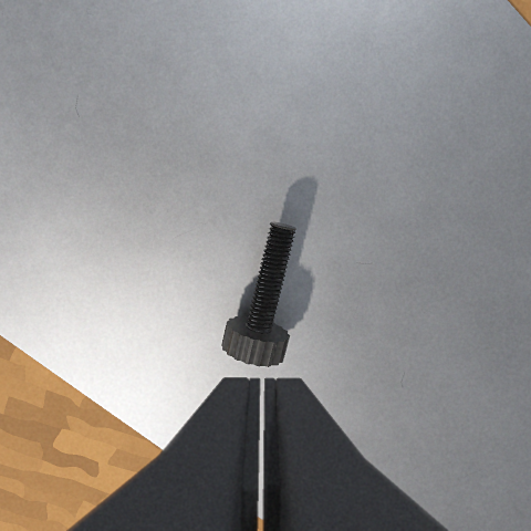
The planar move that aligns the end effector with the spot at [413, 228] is 0.069 meters right and 0.024 meters up.
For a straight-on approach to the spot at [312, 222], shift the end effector 0.022 meters right and 0.027 meters up.
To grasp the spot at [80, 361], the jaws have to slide left.
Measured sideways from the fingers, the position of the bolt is 0.002 meters left.
